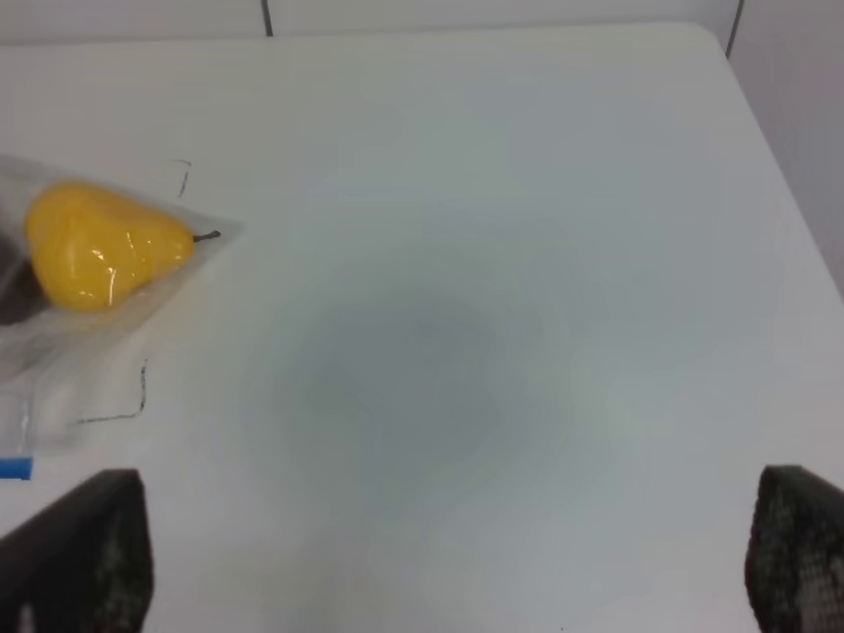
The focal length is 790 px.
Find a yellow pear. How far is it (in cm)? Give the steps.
Position in the image: (103, 245)
Edges: (37, 275), (148, 206)
Apparent span = sqrt((148 - 37)**2 + (275 - 206)**2) = 131 px
Real span ~ 7.6 cm
Depth = focal length * real span / apparent span = 790 * 7.6 / 131 = 45.8 cm
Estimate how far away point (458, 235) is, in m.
0.53
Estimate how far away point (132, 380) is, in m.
0.46
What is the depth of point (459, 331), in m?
0.47
